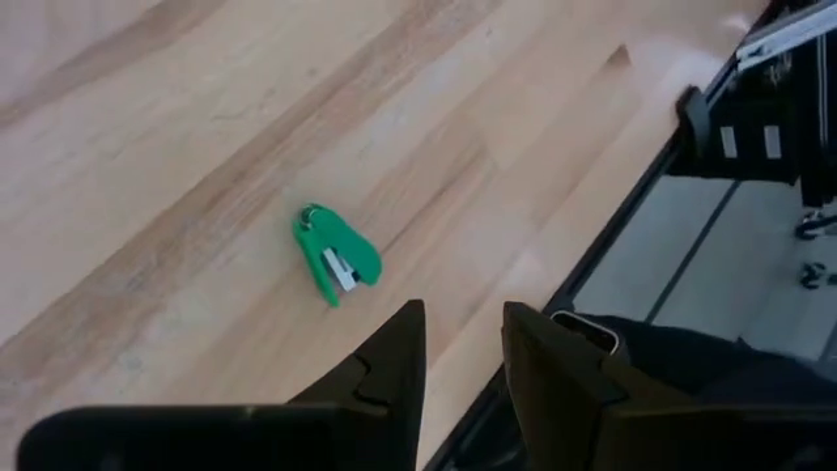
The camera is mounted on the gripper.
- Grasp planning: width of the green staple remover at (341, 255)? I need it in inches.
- Best guess: 0.9in.
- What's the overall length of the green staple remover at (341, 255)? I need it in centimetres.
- Around 3.6cm long.
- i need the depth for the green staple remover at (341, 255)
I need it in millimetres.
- Depth: 162mm.
